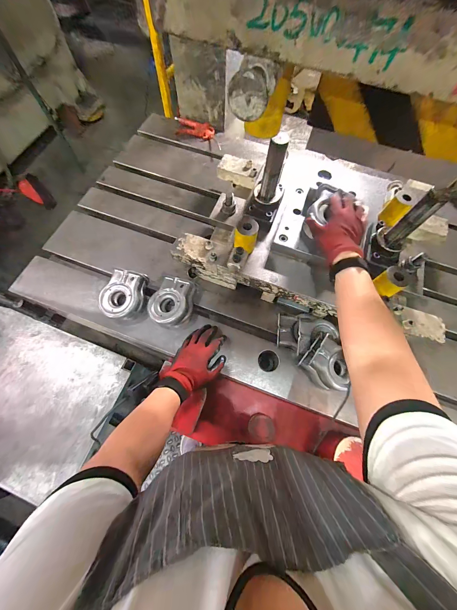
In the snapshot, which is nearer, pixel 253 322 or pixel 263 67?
pixel 263 67

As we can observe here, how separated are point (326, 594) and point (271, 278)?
0.469 metres

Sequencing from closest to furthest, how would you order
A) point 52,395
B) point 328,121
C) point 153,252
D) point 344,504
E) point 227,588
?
point 227,588 < point 344,504 < point 328,121 < point 153,252 < point 52,395

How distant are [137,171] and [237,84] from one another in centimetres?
71.4

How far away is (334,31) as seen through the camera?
177 mm

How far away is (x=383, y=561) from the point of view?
162mm

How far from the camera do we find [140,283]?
0.585 meters

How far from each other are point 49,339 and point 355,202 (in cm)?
115.7

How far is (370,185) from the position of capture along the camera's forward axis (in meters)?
0.774

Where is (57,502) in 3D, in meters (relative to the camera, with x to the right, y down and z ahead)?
(-0.150, 0.174, 0.206)

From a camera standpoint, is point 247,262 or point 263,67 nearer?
point 263,67

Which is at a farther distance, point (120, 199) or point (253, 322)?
point (120, 199)

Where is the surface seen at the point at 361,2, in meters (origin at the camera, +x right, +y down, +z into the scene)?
(0.092, -0.208, 0.162)

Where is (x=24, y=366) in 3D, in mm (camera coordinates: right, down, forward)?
(-786, 239, 905)

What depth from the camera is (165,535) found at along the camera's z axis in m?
0.169

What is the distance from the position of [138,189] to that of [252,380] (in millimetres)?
685

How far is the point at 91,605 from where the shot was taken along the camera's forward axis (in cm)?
13.8

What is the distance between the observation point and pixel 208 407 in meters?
0.575

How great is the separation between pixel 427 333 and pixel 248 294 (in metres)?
0.415

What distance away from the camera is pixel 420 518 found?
6.90 inches

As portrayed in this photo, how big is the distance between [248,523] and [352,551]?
79mm

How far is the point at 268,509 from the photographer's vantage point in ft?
0.658

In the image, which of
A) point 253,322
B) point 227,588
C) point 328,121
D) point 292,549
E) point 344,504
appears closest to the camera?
point 227,588
